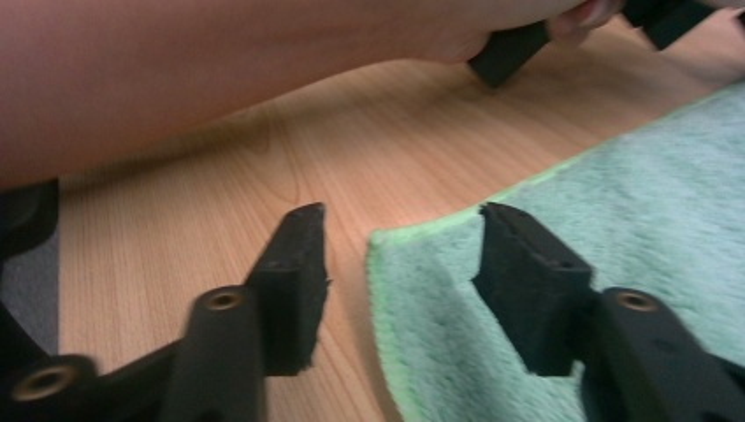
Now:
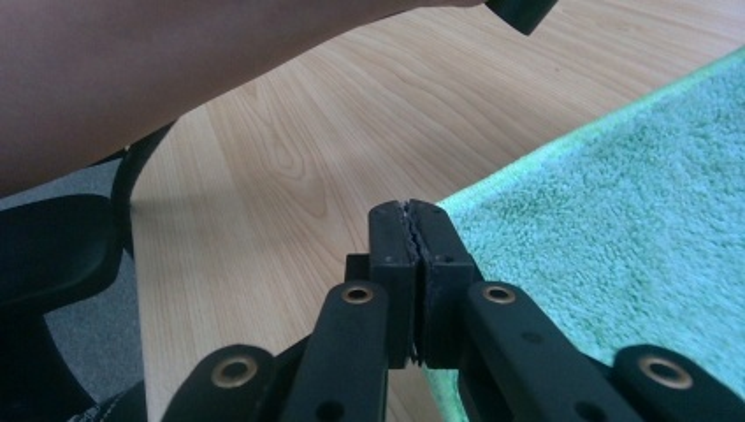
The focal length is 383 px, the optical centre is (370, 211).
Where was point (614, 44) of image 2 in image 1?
out of view
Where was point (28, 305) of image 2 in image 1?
out of view
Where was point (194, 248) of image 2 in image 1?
[124, 190]
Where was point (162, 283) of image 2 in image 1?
[87, 227]
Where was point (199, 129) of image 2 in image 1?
hidden
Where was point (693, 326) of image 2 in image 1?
[650, 246]
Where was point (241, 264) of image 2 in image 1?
[173, 204]
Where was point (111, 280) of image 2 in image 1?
[45, 232]
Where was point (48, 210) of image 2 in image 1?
out of view
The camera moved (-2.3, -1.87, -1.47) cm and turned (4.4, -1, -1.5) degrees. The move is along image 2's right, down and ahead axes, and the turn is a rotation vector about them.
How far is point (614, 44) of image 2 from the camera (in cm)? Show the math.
Same point in image 1: out of view, so can't triangulate
Depth ≈ 29.9 cm
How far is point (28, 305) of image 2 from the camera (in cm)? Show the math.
Same point in image 1: out of view, so can't triangulate
Depth ≈ 20.9 cm
